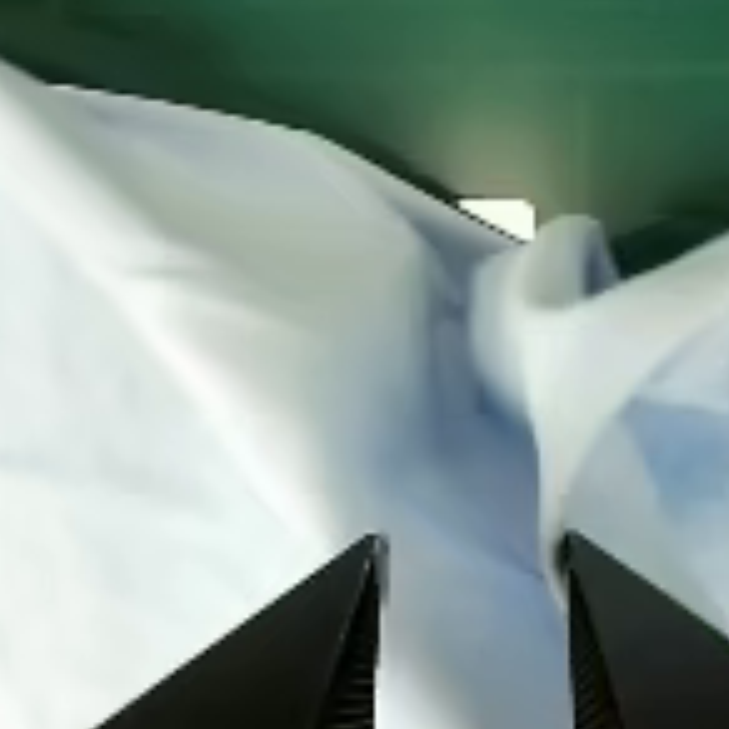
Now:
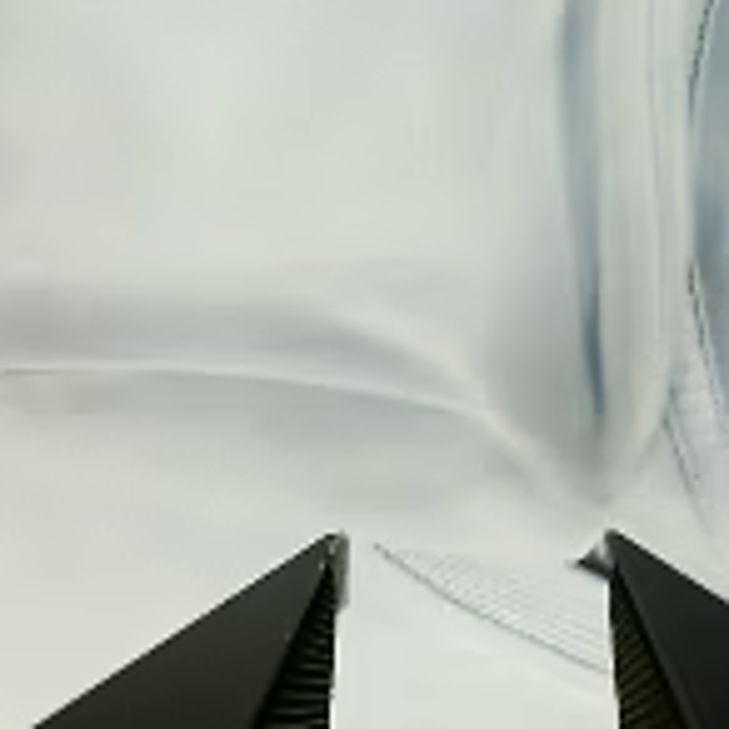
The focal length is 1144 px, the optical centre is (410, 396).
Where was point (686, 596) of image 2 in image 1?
on the gripper
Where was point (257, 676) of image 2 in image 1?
on the gripper
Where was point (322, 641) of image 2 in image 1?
on the gripper
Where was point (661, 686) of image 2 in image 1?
on the gripper
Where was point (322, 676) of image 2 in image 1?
on the gripper
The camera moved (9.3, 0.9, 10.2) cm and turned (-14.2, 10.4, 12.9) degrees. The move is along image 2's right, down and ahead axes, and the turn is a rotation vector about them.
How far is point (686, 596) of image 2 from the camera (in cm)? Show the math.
Match in image 1: it moves with the camera, so can't triangulate
Depth ~ 14.3 cm
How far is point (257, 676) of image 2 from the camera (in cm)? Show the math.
Match in image 1: it moves with the camera, so can't triangulate
Depth ~ 12.0 cm
